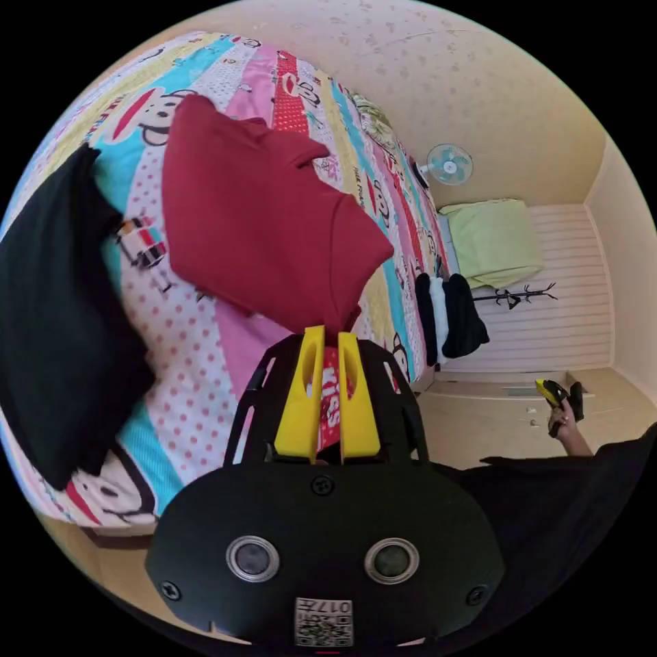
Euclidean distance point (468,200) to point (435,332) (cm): 227
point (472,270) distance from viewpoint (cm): 189
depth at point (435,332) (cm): 74
